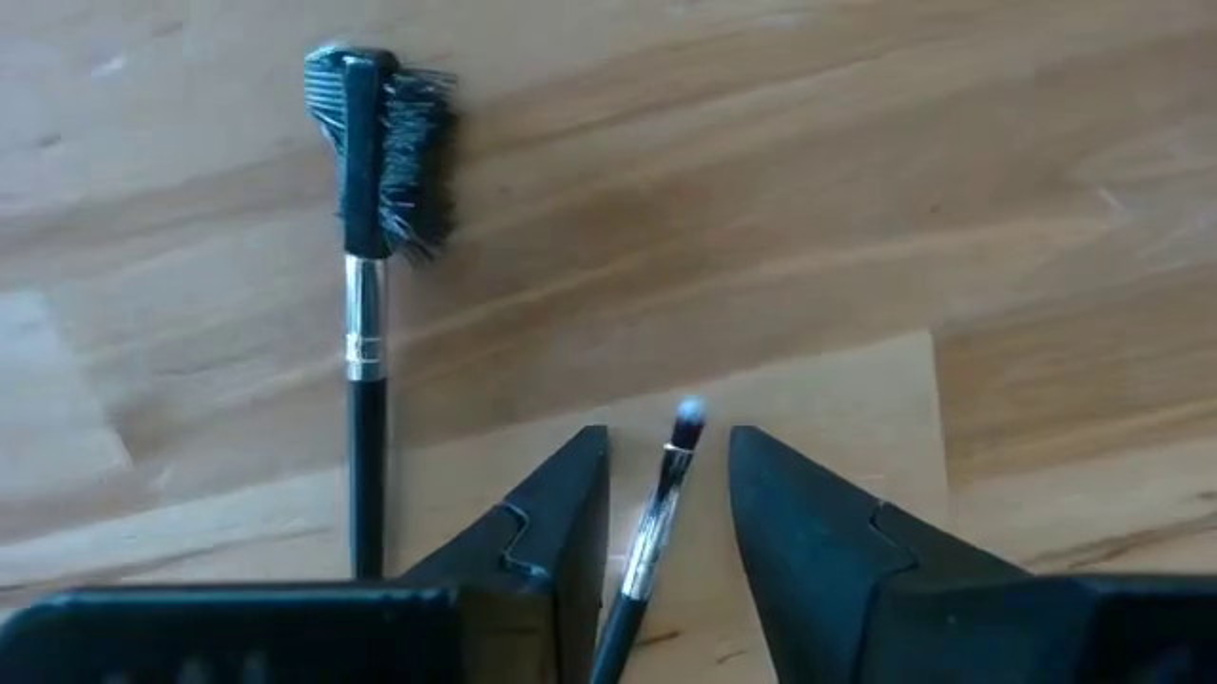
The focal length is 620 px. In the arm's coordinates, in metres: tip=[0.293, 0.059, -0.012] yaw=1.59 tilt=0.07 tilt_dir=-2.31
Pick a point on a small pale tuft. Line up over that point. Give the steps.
Small pale tuft: at (691, 409)
Spot straight below the gripper: (679, 449)
Error right in the picture ≈ 0.001 m
Error up in the picture ≈ 0.009 m
Picture right, in the arm's axes = (cos(yaw), sin(yaw)) = (cos(1.59), sin(1.59)) = (-0.019, 1.000)
Picture up, in the arm's axes = (-sin(yaw), cos(yaw)) = (-1.000, -0.019)
Move = error right × picture right + error up × picture up = 0.001 × (-0.019, 1.000) + 0.009 × (-1.000, -0.019) = (-0.009, 0.001) m
Target = tip + move = (0.293, 0.059) + (-0.009, 0.001) = (0.284, 0.060) m
Length of the move = √((-0.009)² + 0.001²) = 0.009 m
Lined up before moving (within 0.02 m)? 0.009 < 0.02, so yes
